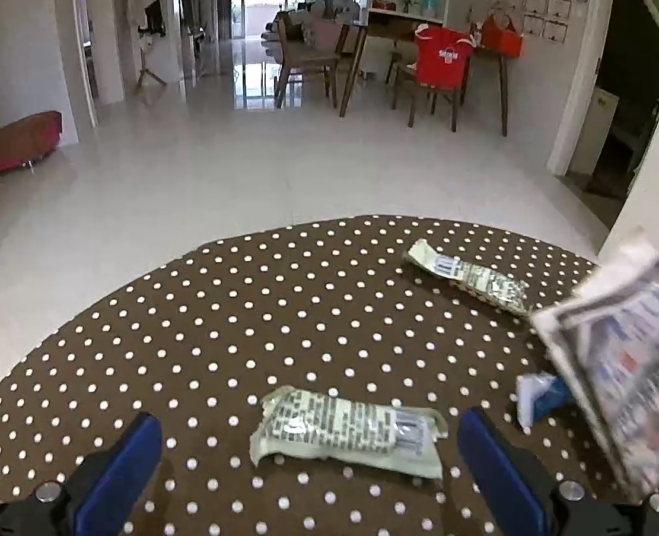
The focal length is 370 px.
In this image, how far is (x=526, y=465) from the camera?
7.3 cm

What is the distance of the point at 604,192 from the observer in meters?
2.332

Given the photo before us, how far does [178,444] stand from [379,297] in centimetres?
12.5

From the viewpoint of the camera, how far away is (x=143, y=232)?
55.54 inches

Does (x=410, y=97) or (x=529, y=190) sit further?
(x=410, y=97)

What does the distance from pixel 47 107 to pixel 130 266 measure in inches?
82.66

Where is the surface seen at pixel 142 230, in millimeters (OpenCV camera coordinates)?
(-793, -178, 1417)

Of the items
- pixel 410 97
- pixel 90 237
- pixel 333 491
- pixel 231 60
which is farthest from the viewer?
pixel 231 60

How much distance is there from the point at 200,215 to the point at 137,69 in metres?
3.170

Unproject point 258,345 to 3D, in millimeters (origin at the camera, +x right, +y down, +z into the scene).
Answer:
(-33, 36, 168)

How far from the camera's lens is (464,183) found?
6.525 ft

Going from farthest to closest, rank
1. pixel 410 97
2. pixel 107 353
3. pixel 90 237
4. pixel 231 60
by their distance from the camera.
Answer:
pixel 231 60 > pixel 410 97 > pixel 90 237 > pixel 107 353

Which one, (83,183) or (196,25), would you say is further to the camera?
(196,25)

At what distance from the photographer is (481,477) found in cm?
8.6

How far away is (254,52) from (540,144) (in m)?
3.593

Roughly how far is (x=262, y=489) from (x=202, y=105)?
10.560ft

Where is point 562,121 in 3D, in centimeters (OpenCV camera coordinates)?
(175.5, -114.8, 219.9)

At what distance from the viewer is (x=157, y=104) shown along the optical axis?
9.515ft

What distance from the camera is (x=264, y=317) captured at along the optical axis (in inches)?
7.19

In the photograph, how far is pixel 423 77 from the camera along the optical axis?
7.913 ft

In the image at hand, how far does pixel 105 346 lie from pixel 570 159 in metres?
3.147

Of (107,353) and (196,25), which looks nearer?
(107,353)

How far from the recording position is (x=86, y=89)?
232.7 cm
